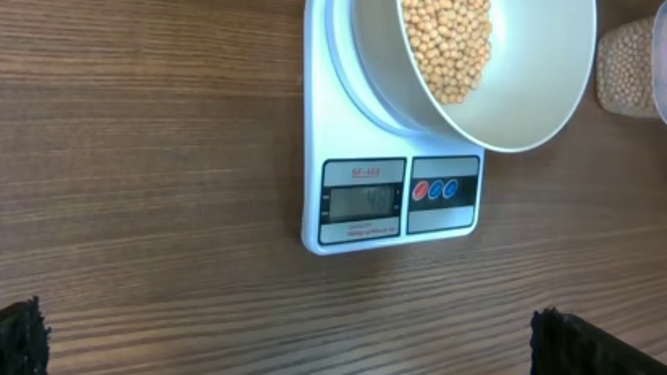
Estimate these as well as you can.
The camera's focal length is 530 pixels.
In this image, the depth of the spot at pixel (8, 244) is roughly 0.25 meters.
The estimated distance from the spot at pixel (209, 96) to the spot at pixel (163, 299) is 0.12 meters.
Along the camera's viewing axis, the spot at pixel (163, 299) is 0.30 meters out.
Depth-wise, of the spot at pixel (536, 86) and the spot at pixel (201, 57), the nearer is the spot at pixel (201, 57).
